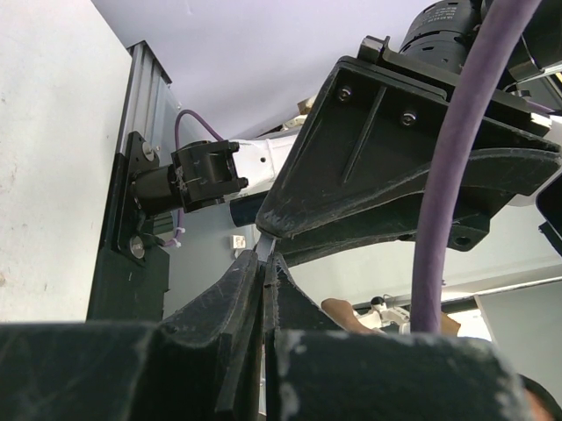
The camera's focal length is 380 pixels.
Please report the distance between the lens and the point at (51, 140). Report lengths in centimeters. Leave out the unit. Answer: 39.2
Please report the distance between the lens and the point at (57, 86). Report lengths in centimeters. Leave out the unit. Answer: 42.1
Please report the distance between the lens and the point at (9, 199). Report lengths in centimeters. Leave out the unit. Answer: 32.4
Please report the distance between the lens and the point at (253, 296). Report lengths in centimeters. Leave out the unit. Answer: 10.8
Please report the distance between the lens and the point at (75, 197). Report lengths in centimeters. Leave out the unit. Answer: 40.5
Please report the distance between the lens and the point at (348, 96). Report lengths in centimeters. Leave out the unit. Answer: 16.5
